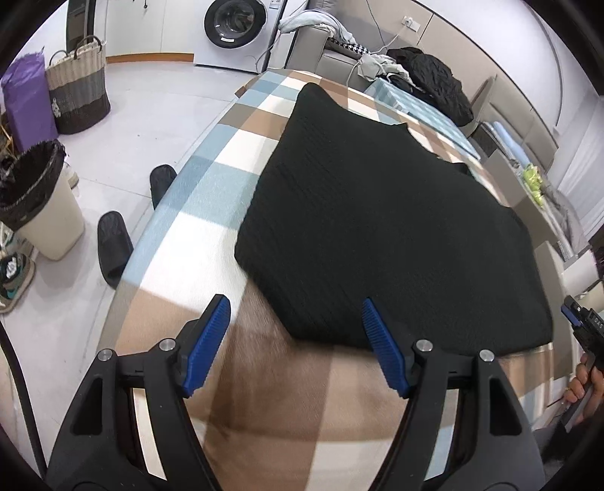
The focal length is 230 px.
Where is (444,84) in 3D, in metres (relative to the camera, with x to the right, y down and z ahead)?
(1.203, -1.226, 1.260)

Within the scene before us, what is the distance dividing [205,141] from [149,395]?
10.34 inches

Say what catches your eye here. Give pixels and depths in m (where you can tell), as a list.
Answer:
- checked cloth (196, 230): 0.180 m
- black garment (384, 226): 0.221 m
- woven basket (79, 90)
- bin (41, 199)
- washing machine (236, 32)

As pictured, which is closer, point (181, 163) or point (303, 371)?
point (303, 371)

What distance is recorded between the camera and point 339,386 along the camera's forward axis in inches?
5.55

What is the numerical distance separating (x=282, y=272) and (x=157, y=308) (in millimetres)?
94

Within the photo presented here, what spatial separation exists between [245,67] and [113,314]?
221.7cm

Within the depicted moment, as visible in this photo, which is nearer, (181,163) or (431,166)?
(431,166)

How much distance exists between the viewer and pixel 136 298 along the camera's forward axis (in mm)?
135

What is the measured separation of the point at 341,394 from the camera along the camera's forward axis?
137 millimetres

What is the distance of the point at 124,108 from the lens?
1033 mm

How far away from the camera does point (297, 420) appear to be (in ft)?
0.392

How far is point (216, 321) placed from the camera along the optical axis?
9.7cm

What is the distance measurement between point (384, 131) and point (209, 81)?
1.746 metres

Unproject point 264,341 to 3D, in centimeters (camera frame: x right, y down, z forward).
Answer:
(-2.1, 7.3, 14.8)

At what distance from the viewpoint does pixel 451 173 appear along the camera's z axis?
0.359m

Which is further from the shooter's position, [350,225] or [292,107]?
[292,107]

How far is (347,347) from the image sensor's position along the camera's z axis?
0.520ft
